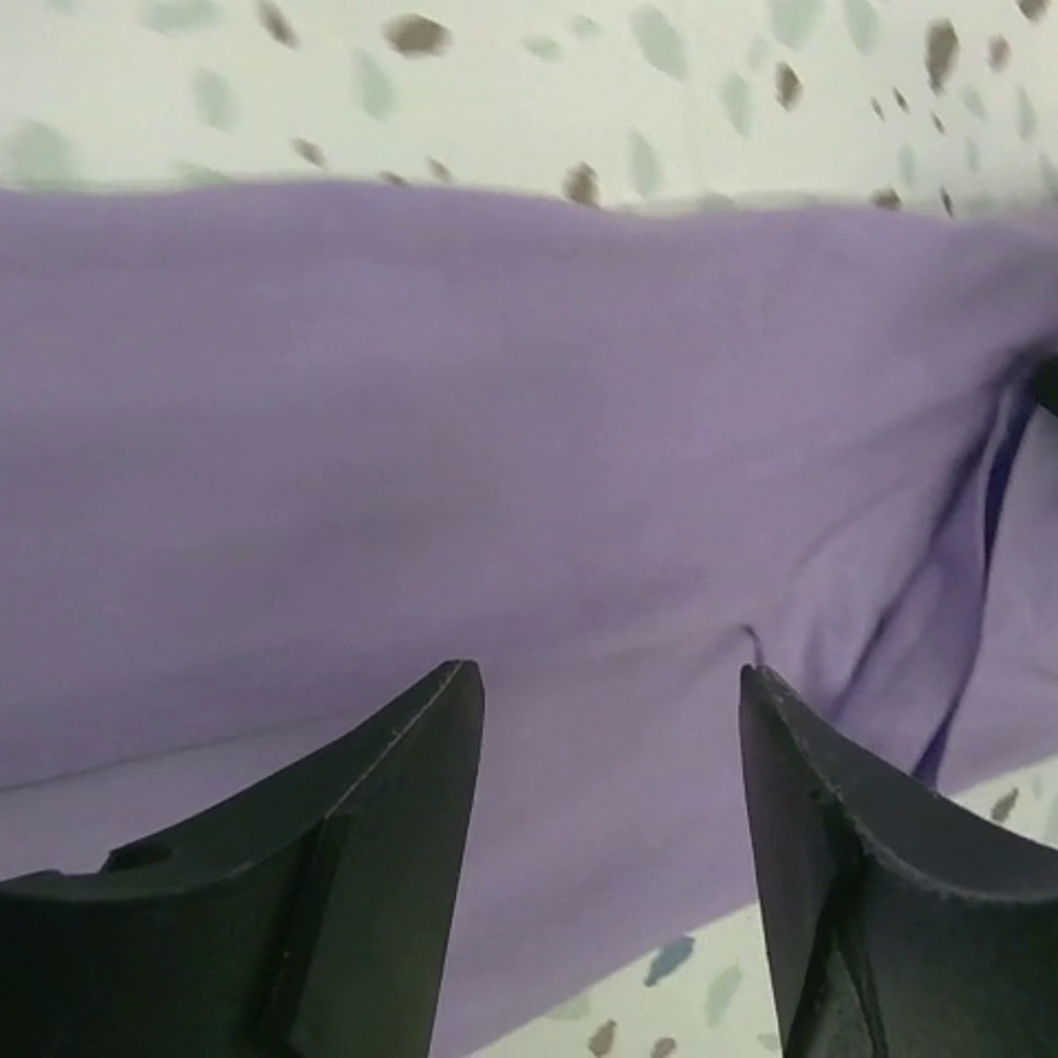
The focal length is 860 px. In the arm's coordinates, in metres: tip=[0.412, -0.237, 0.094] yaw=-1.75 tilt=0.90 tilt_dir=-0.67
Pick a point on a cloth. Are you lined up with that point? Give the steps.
Cloth: at (285, 446)
Going straight down, the gripper lands at: (451, 609)
Offset right in the picture ≈ -0.039 m
Offset up in the picture ≈ 0.041 m
Picture right, in the arm's axes = (cos(yaw), sin(yaw)) = (cos(-1.75), sin(-1.75)) = (-0.178, -0.984)
Picture up, in the arm's axes = (-sin(yaw), cos(yaw)) = (0.984, -0.178)
Move = offset right × picture right + offset up × picture up = -0.039 × (-0.178, -0.984) + 0.041 × (0.984, -0.178) = (0.047, 0.031) m
Target = tip + move = (0.412, -0.237) + (0.047, 0.031) = (0.459, -0.206) m
Length of the move = √(0.047² + 0.031²) = 0.056 m
Lined up (within 0.02 m)? 0.056 ≥ 0.02, so no
